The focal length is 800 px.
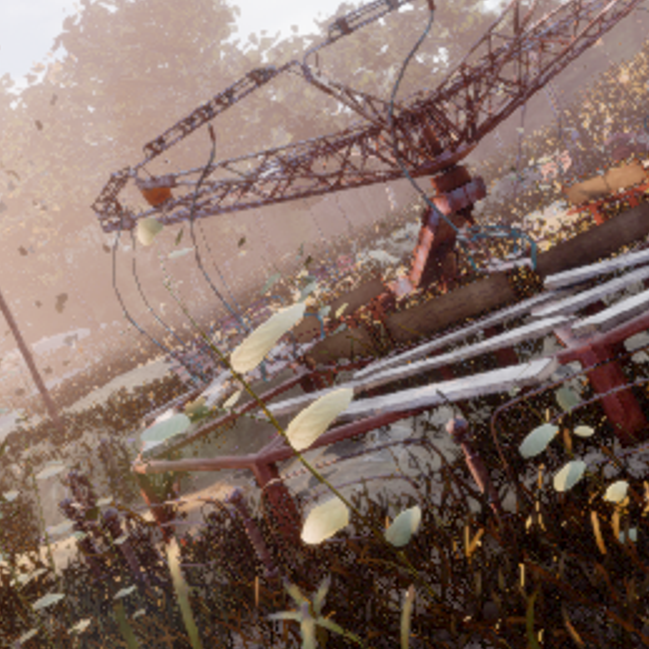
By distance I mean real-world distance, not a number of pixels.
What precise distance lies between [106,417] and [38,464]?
1697 millimetres

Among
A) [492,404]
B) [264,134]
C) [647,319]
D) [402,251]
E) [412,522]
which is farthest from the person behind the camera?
[264,134]

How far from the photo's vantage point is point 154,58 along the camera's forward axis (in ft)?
211

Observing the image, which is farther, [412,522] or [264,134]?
[264,134]

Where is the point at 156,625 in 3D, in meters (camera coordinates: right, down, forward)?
(-1.54, 2.61, 7.31)

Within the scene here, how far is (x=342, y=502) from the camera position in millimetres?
5188

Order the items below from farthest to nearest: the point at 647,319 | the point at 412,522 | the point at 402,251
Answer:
the point at 402,251
the point at 647,319
the point at 412,522

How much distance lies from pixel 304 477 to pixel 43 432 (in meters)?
11.6

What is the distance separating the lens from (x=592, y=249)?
30.2ft

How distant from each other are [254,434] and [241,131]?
5451cm

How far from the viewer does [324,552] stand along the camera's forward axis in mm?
6619

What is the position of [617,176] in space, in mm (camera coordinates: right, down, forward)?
(4894, -2622, 14242)

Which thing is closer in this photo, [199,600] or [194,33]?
[199,600]

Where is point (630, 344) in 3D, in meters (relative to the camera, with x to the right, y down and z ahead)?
(3.62, 0.16, 10.41)

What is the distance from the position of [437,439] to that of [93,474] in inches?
319

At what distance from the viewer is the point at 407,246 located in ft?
113

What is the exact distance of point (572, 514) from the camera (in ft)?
17.3

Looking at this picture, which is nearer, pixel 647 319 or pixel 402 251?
pixel 647 319

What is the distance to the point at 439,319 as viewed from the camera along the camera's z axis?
31.3 feet

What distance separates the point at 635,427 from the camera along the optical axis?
659 cm

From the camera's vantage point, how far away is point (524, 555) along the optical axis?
497 centimetres

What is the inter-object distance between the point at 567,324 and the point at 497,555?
2775 mm

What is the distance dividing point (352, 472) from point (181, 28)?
63.7m
